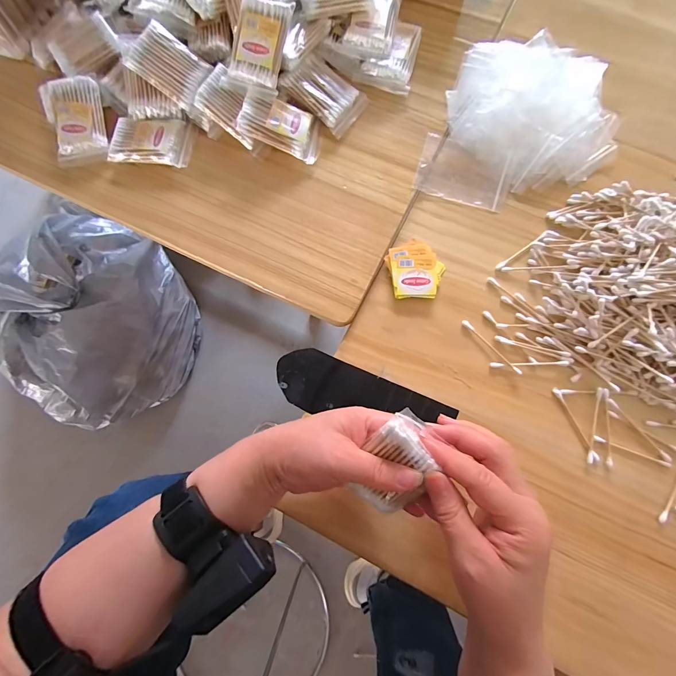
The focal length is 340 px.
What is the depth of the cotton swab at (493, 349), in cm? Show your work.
Edges: (462, 320), (519, 374)
Real span ≈ 7.8 cm
Span in pixels = √((519 − 462)² + (374 − 320)²) = 79 px
Distance from the camera = focal length × real span / span in pixels = 340 × 7.8 / 79 = 33.6 cm
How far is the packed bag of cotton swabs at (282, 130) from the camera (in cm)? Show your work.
Edges: (238, 114), (318, 150)
Real span ≈ 9.7 cm
Span in pixels = √((318 − 238)² + (150 − 114)²) = 88 px
Distance from the camera = focal length × real span / span in pixels = 340 × 9.7 / 88 = 37.5 cm
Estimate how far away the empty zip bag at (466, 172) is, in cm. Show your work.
Edges: (419, 162), (508, 189)
Real span ≈ 10.3 cm
Span in pixels = √((508 − 419)² + (189 − 162)²) = 93 px
Distance from the camera = focal length × real span / span in pixels = 340 × 10.3 / 93 = 37.7 cm
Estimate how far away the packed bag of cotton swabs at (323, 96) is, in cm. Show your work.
Edges: (281, 74), (347, 131)
Real span ≈ 9.8 cm
Span in pixels = √((347 − 281)² + (131 − 74)²) = 87 px
Distance from the camera = focal length × real span / span in pixels = 340 × 9.8 / 87 = 38.3 cm
